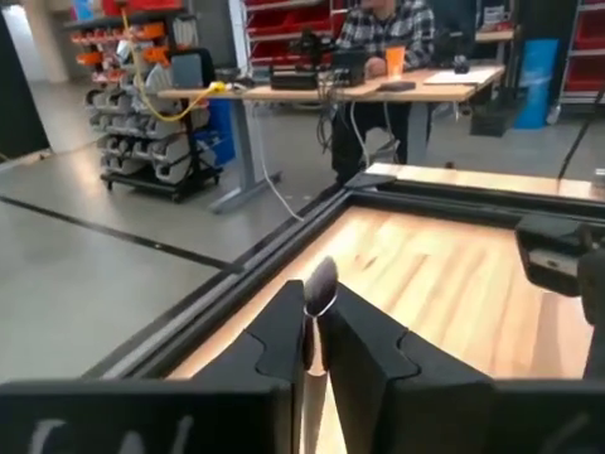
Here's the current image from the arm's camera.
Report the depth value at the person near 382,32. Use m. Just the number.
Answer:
2.19
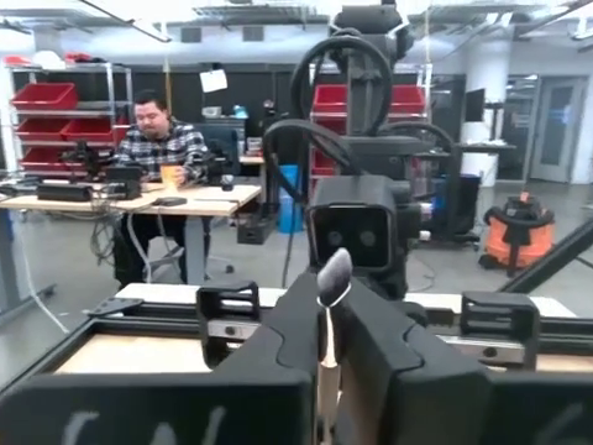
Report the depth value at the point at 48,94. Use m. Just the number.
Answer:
4.11
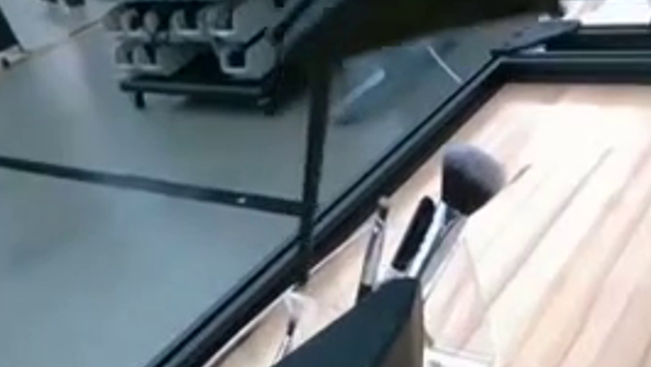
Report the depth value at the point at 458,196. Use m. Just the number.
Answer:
0.32
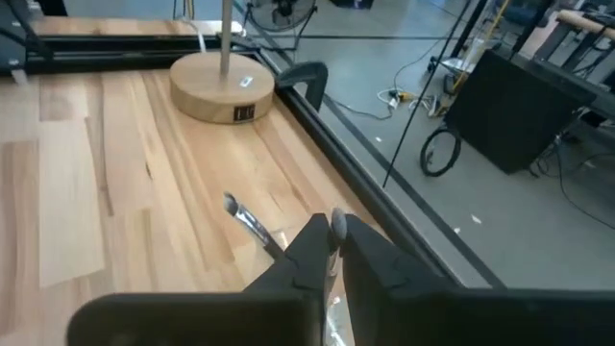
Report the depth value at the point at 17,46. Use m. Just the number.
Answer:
0.37
